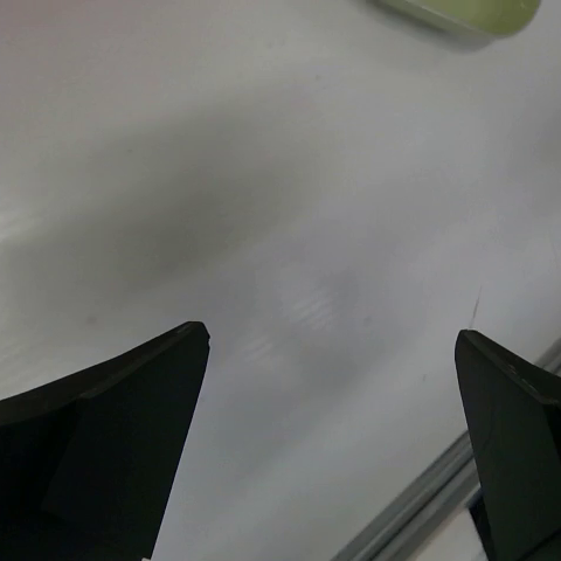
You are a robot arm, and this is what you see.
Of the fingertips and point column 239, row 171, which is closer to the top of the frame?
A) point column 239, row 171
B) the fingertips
A

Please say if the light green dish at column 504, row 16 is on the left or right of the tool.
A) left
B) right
B

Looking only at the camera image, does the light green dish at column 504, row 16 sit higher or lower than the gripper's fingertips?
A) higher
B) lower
A

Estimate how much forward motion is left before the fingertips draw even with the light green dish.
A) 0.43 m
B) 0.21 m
B

